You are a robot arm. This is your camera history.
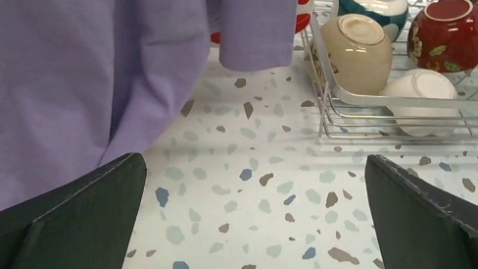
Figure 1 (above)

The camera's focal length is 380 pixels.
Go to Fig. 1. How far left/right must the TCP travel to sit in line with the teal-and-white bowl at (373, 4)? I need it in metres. Right: 0.146 meters
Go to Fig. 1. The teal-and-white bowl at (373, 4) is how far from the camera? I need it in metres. 0.527 meters
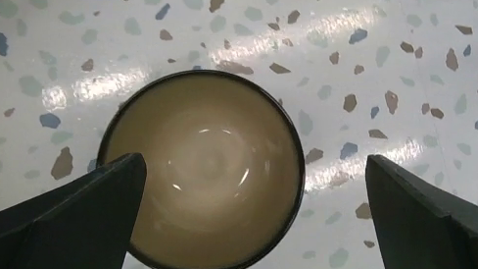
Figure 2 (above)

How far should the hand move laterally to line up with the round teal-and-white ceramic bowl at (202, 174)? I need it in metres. Left: 0.045 meters
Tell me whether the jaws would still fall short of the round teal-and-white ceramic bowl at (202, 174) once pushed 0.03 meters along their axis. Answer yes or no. Yes
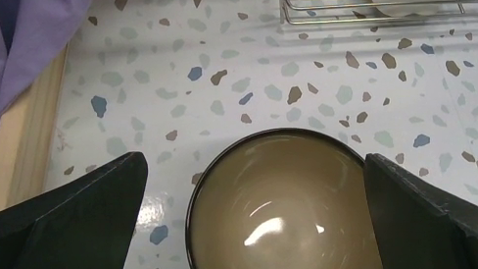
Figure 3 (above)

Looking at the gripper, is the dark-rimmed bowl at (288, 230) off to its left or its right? Right
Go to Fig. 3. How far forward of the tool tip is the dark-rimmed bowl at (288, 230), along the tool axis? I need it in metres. 0.032 meters
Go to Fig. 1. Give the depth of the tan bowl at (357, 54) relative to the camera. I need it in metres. 0.452 meters
